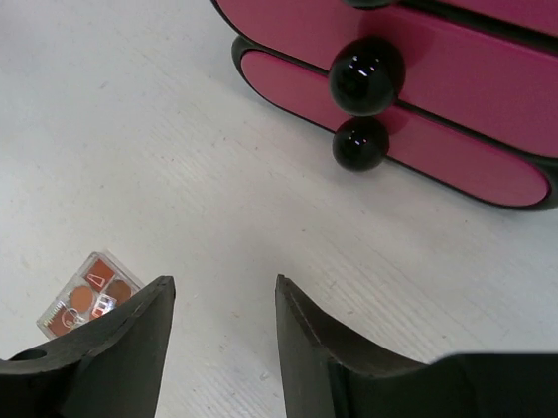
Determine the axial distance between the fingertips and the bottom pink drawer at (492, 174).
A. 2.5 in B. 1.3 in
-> A
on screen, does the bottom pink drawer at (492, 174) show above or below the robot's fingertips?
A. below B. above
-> B
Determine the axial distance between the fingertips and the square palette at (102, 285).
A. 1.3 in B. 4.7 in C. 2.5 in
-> C
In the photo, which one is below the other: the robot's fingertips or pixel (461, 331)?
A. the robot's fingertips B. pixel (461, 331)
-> B
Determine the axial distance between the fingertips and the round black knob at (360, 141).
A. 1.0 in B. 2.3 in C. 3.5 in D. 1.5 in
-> C
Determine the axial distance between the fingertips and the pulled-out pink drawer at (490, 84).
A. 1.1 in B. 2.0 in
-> B
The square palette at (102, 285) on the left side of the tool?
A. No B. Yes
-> B
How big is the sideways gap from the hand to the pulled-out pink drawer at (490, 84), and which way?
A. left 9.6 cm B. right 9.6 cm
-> B
